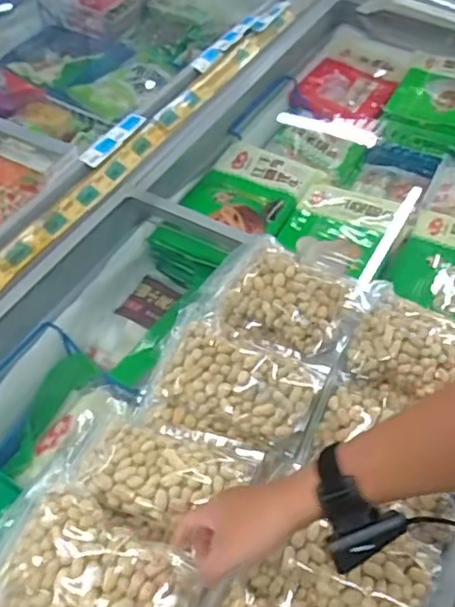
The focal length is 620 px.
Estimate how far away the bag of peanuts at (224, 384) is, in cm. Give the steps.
Opposite edges: (160, 359), (305, 426)
Physical size ~ 20.3 cm
Size in pixels = sqrt((305 - 160)**2 + (426 - 359)**2) = 160 px
Depth = focal length * physical size / size in pixels = 620 * 20.3 / 160 = 78.7 cm
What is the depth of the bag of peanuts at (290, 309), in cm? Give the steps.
Opposite edges: (216, 271), (345, 335)
Physical size ~ 20.5 cm
Size in pixels = sqrt((345 - 216)**2 + (335 - 271)**2) = 144 px
Depth = focal length * physical size / size in pixels = 620 * 20.5 / 144 = 88.3 cm
